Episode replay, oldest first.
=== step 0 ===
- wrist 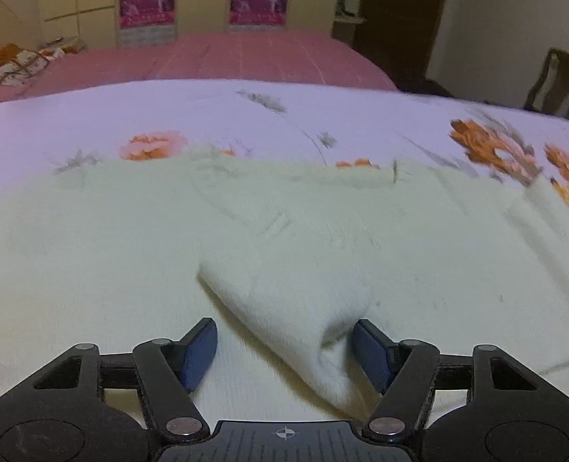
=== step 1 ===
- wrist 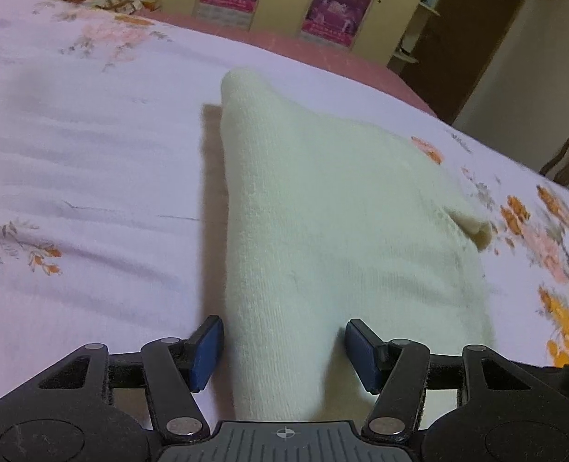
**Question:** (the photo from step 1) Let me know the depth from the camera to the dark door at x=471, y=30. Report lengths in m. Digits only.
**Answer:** 2.512

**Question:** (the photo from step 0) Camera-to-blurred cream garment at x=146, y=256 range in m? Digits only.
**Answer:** 0.186

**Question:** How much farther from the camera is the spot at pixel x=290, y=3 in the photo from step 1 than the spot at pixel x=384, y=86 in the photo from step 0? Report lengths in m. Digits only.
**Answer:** 0.802

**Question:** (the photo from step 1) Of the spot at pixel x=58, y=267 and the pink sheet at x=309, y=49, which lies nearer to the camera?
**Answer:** spot at pixel x=58, y=267

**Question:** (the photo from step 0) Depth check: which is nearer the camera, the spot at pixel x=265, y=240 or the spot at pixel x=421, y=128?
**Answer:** spot at pixel x=265, y=240

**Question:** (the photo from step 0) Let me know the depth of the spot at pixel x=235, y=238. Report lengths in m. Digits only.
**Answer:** 0.198

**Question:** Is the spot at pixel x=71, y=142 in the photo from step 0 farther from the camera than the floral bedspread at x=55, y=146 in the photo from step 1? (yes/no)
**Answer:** yes

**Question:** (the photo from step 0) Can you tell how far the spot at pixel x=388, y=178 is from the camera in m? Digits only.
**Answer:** 0.263

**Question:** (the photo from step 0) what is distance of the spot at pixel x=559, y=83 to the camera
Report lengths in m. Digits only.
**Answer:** 1.558

